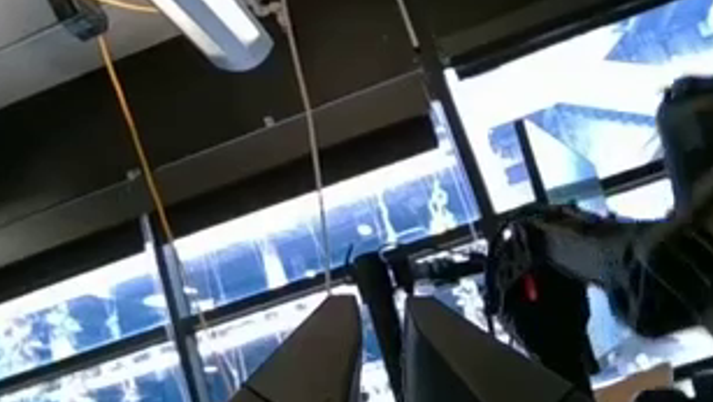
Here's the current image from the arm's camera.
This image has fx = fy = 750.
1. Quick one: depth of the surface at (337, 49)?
10.8 feet
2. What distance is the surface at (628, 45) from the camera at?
10.5 feet
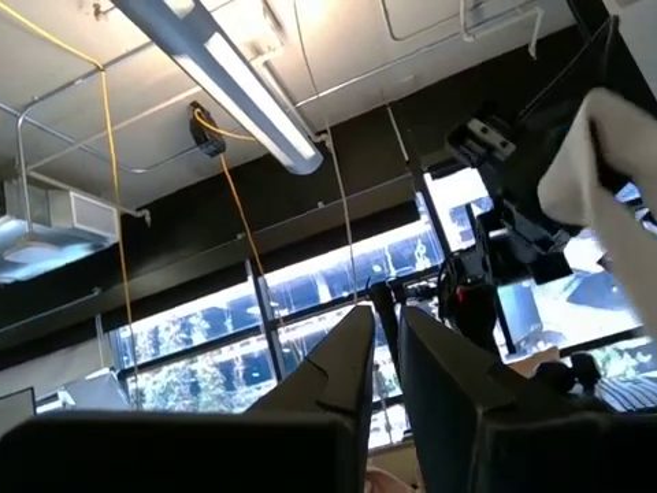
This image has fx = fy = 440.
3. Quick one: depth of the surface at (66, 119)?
9.1 feet
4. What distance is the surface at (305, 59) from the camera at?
9.0 feet
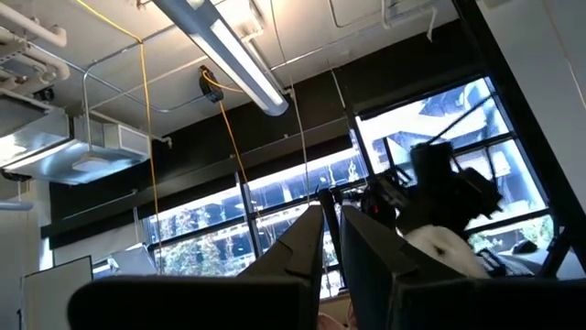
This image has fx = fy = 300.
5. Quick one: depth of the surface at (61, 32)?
6.9 feet
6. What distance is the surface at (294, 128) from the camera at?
10.9 feet
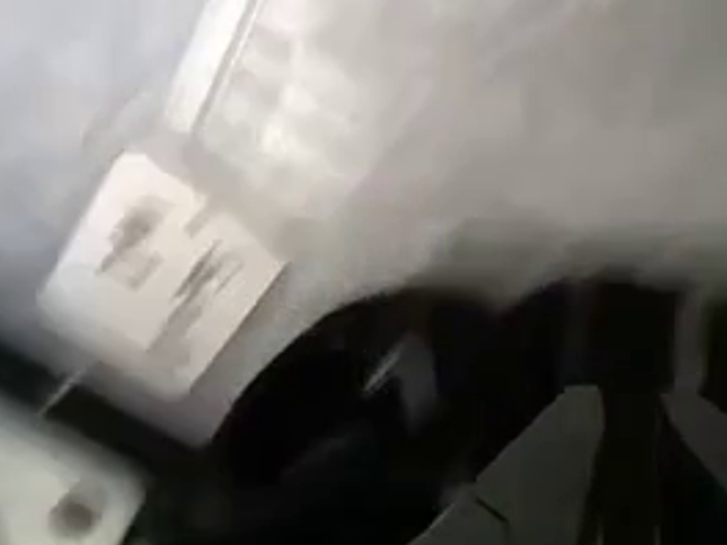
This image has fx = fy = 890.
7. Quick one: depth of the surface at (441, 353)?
0.5 feet
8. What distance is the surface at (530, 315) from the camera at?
0.5 feet
